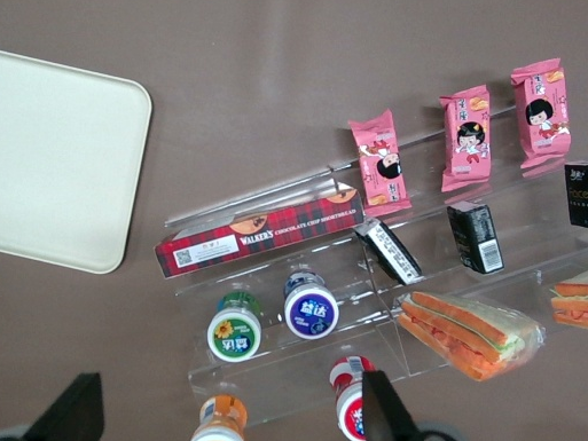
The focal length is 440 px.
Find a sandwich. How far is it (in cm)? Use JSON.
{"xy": [484, 340], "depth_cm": 37.4}
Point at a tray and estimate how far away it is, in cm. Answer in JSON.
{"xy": [31, 143], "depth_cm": 59.8}
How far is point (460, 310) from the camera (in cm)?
40.2
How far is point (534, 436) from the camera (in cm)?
64.4
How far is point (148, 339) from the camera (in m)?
0.629
